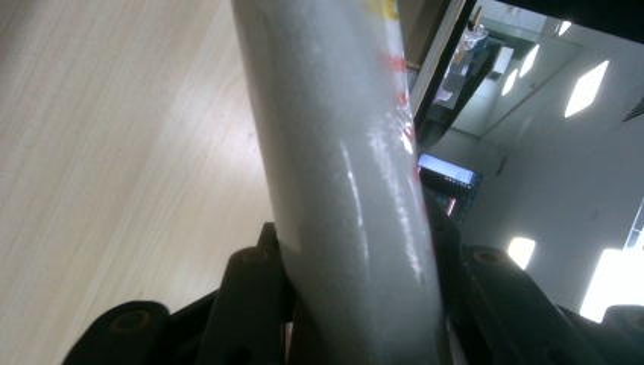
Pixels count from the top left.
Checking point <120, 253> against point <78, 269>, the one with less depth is point <78, 269>.
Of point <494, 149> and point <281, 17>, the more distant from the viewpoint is point <494, 149>.
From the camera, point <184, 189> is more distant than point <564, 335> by 9.5 inches.
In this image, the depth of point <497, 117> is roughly 156.4 inches.
